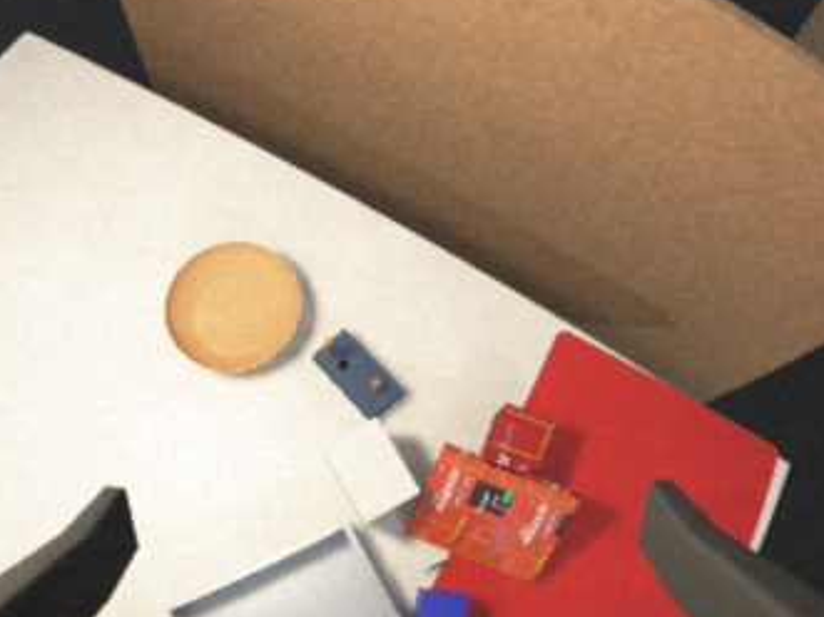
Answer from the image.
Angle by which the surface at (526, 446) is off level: 0°
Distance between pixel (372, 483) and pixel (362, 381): 4.3 in
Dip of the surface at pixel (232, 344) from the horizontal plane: 2°
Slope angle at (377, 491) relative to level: 0°
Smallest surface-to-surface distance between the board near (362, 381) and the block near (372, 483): 0.3 in
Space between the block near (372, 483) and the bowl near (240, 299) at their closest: 3.8 in
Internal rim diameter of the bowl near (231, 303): 5.1 in
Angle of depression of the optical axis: 68°
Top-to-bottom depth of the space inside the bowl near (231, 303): 1.2 in
